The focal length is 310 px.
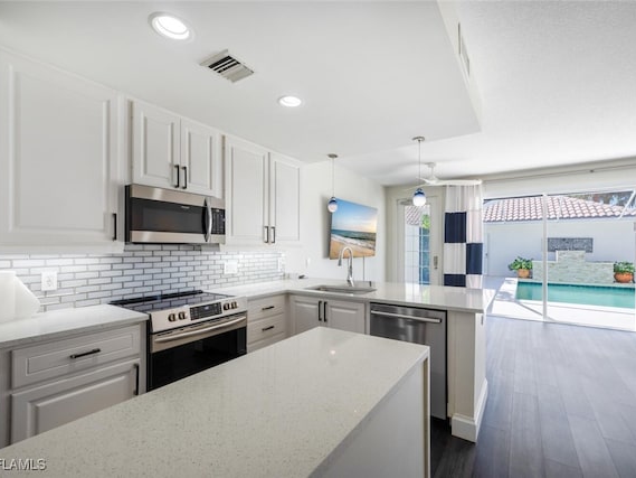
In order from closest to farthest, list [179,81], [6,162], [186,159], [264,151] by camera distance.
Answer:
[6,162]
[179,81]
[186,159]
[264,151]

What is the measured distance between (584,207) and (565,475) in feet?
16.4

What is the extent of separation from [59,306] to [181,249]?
2.89 feet

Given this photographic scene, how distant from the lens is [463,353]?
2.10 meters

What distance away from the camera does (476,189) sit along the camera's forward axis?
5.27 m

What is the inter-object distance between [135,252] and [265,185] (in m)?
1.25

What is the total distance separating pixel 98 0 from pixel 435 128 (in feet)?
7.10

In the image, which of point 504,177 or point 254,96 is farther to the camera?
point 504,177

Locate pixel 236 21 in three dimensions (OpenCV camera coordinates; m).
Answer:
(-0.36, -0.95, 1.37)

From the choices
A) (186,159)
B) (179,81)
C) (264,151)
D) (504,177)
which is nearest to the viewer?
(179,81)

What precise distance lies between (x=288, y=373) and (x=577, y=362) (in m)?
3.88

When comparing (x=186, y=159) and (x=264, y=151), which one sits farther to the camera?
(x=264, y=151)

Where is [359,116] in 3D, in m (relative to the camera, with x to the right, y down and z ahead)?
(0.31, -0.91, 2.29)

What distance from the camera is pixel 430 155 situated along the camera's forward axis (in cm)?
416

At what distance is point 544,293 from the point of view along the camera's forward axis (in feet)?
16.5

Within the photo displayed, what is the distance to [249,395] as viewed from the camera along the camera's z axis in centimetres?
87

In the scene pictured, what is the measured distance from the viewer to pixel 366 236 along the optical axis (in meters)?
5.16

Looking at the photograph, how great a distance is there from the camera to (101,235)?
189cm

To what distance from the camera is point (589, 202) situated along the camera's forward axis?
502 cm

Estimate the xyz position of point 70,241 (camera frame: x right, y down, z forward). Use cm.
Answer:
(-137, 1, 176)

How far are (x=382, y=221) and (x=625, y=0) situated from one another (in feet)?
15.6

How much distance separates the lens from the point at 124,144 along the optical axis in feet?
6.57

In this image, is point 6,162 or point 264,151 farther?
point 264,151
